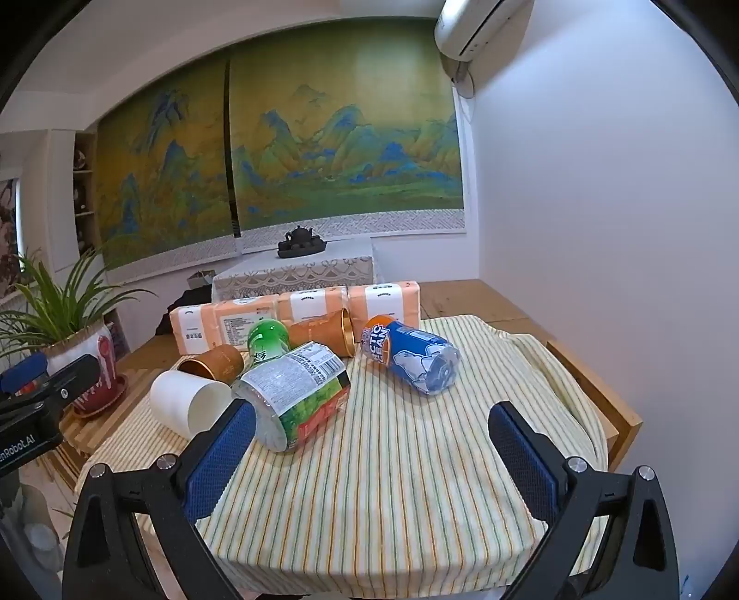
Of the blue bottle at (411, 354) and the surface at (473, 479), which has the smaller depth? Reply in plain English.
The surface at (473, 479) is closest.
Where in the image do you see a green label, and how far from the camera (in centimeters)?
(309, 409), 24 centimeters
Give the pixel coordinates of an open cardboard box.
I'd need a view that shows the open cardboard box, and this one doesn't.
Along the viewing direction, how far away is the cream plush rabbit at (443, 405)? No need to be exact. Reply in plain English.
I don't see the cream plush rabbit anywhere in the frame.
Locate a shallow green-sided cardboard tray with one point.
The camera can't see the shallow green-sided cardboard tray from here.
